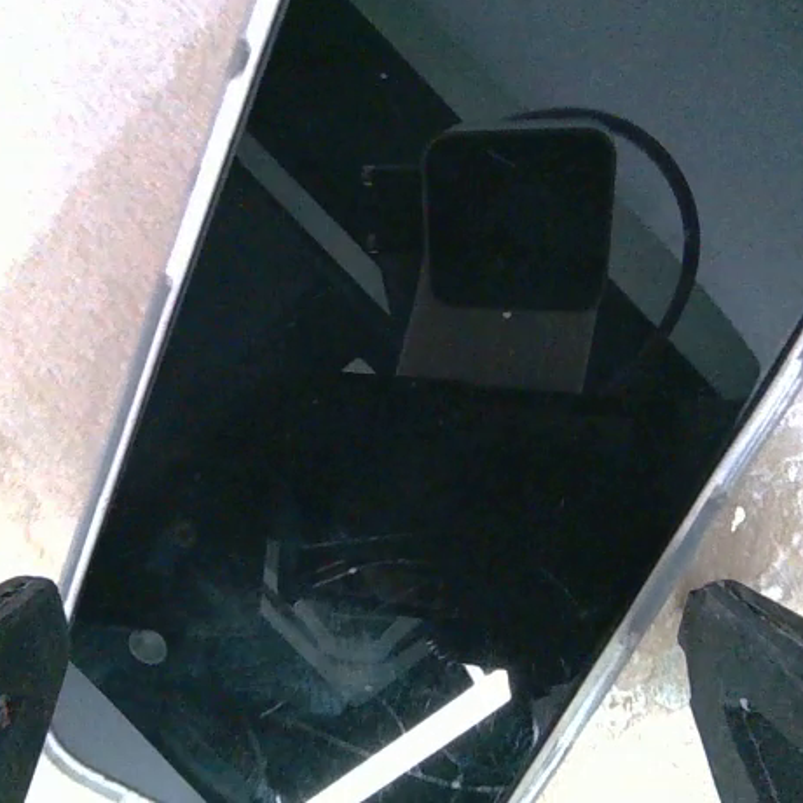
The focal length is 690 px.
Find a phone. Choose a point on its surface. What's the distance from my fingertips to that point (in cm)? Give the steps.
Where the fingertips would meet: at (373, 618), depth ≈ 9.6 cm
Phone: at (308, 533), depth ≈ 10.2 cm
Forward = object depth − fingertip depth = 10.2 − 9.6 = 0.6 cm
Right of the fingertips ≈ -1.0 cm
Down from the fingertips ≈ -1.0 cm
Distance = √(forward² + right² + down²) = √(0.6² + (-1.0)² + (-1.0)²) = 1.5 cm
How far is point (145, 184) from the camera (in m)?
0.10
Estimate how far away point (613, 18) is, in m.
0.08
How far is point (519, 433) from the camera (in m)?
0.09
